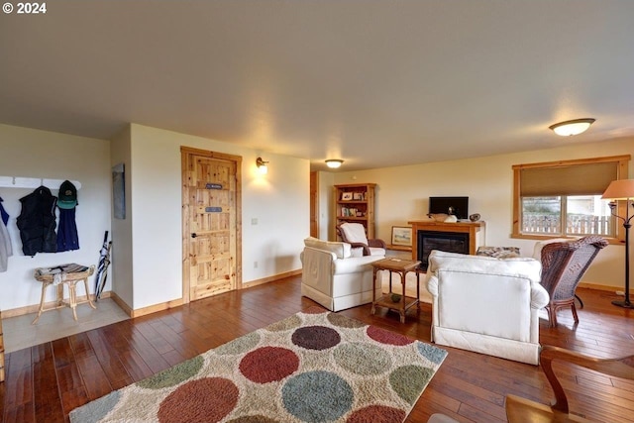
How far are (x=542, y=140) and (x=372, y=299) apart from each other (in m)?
3.69

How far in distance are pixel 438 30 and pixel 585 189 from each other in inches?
192

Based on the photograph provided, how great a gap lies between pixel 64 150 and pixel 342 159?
15.2 feet

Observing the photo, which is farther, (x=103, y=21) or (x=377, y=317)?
(x=377, y=317)

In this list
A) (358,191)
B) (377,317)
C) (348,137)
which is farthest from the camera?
(358,191)

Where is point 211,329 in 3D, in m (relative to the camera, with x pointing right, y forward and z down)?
(-1.21, 3.03, 1.35)

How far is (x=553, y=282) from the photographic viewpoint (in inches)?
116

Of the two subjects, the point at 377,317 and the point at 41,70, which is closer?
the point at 41,70

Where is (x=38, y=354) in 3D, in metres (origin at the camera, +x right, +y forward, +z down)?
(-2.65, 2.52, 1.36)

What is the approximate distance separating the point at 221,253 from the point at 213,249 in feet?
0.50

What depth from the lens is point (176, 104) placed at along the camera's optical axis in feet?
8.93

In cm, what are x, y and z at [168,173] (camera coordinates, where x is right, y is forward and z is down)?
(-206, 369, -52)

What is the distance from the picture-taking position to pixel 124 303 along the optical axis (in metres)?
3.63

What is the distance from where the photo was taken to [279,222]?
521 centimetres

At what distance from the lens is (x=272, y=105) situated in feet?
8.99

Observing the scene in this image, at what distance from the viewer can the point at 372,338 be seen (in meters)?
2.74

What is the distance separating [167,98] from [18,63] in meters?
0.97

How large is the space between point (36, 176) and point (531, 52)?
5569mm

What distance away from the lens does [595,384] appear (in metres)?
2.05

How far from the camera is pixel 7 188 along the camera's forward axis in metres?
3.40

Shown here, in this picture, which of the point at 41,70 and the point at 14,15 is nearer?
the point at 14,15

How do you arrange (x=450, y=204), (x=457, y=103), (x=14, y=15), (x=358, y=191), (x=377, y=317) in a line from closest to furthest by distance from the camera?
(x=14, y=15)
(x=457, y=103)
(x=377, y=317)
(x=450, y=204)
(x=358, y=191)

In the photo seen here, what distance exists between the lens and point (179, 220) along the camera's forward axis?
3.81 metres
